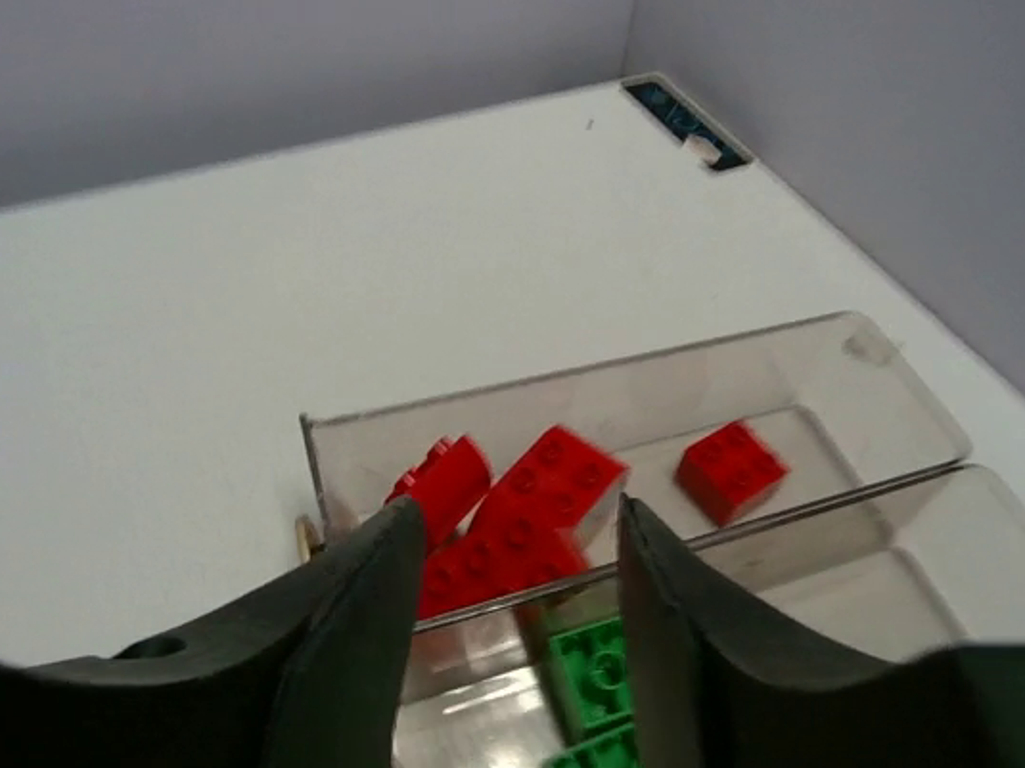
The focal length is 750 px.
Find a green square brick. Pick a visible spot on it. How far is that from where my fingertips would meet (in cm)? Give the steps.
Where the fingertips would meet: pixel (518, 516), depth ≈ 14.9 cm
Green square brick: pixel (591, 652), depth ≈ 25.4 cm
Ahead = object depth - fingertip depth = 25.4 - 14.9 = 10.5 cm
Right of the fingertips ≈ 2.0 cm
Down from the fingertips ≈ 5.8 cm
Straight-line distance = √(ahead² + right² + down²) = √(10.5² + 2.0² + 5.8²) = 12.2 cm
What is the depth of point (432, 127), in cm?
46.3
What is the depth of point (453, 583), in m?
0.238
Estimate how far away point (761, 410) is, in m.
0.351
